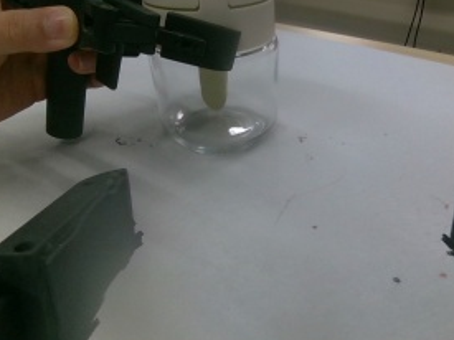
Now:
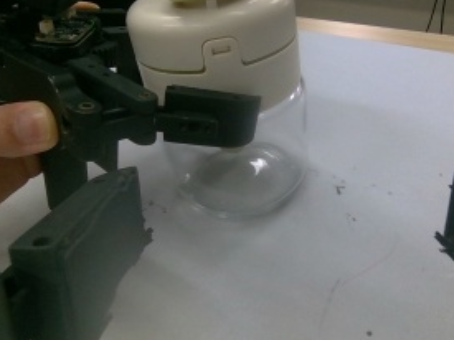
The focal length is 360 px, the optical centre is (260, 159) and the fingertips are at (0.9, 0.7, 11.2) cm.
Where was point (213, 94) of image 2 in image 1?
[205, 22]
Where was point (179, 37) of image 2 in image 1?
out of view
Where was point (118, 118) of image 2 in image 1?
[129, 24]
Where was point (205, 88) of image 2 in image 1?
[198, 18]
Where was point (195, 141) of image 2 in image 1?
[185, 58]
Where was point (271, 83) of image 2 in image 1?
[249, 28]
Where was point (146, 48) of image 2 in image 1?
out of view
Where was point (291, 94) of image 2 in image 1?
[264, 46]
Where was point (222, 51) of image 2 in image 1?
out of view
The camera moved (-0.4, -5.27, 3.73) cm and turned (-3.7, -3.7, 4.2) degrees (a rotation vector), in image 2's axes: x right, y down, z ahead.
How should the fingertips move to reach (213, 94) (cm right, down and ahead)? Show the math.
In image 1: (205, 22)
Lens distortion: small
Without the rotation = (205, 22) rotated by (3.7, 3.7, -4.2) degrees = (217, 0)
Disparity in y = 0 - 94 = -94 px
Pixels from centre = 0 - 159 = -159 px
Depth = (focal length * move down - pixels from centre * move ahead) / disparity = (360 * (-5.27) - (-159) * 3.73) / (-94) = (-1897.2 - (-593.07)) / (-94) = -1304.13 / (-94) = 13.9 cm
Right of the camera = (x - centre x) * depth / focal length = (213 - 260) * 13.9 / 360 = -1.8 cm
Down from the camera = (y - centre y) * depth / focal length = (94 - 159) * 13.9 / 360 = -2.5 cm
Offset = (right, down, depth) - fingertips = (-1.8, -2.5, 13.9) - (0.9, 0.7, 11.2) = (-2.7, -3.2, 2.7) cm
Between the fingers? no
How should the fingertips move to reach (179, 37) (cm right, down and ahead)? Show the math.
In image 1: out of view, so can't triangulate
Depth by eye ≈ 14.3 cm
Right of the camera = (x - centre x) * depth / focal length = (179 - 260) * 14.3 / 360 = -3.2 cm
Down from the camera = (y - centre y) * depth / focal length = (37 - 159) * 14.3 / 360 = -4.8 cm
Offset = (right, down, depth) - fingertips = (-3.2, -4.8, 14.3) - (0.9, 0.7, 11.2) = (-4.1, -5.5, 3.1) cm
Between the fingers? no
